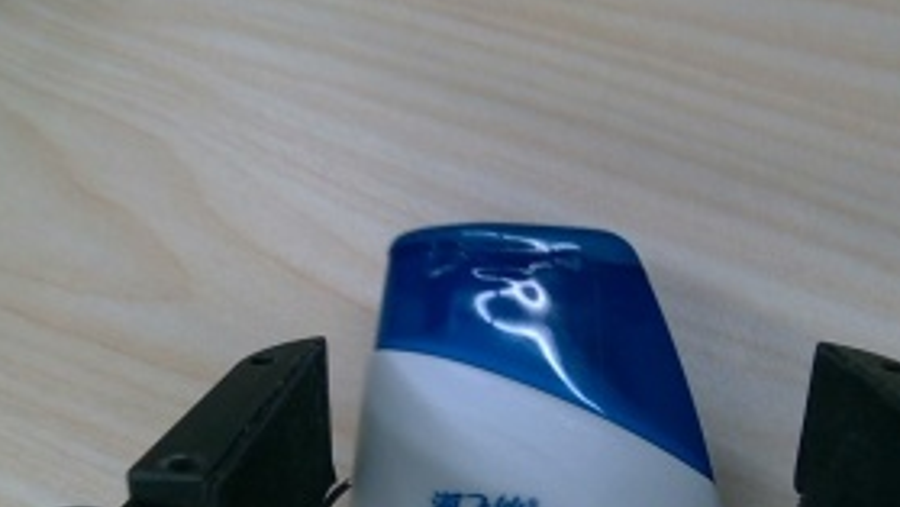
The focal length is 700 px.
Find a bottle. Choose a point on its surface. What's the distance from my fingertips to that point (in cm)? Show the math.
Where the fingertips would meet: pixel (551, 370), depth: about 11.2 cm
Bottle: pixel (540, 492), depth: about 9.0 cm
Forward = object depth - fingertip depth = 9.0 - 11.2 = -2.2 cm
Right of the fingertips: about -0.3 cm
Down from the fingertips: about 1.4 cm
Total distance = sqrt(forward^2 + right^2 + down^2) = sqrt((-2.2)^2 + (-0.3)^2 + 1.4^2) = 2.6 cm
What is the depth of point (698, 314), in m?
0.13
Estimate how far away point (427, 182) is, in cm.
14.6
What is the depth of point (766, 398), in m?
0.13
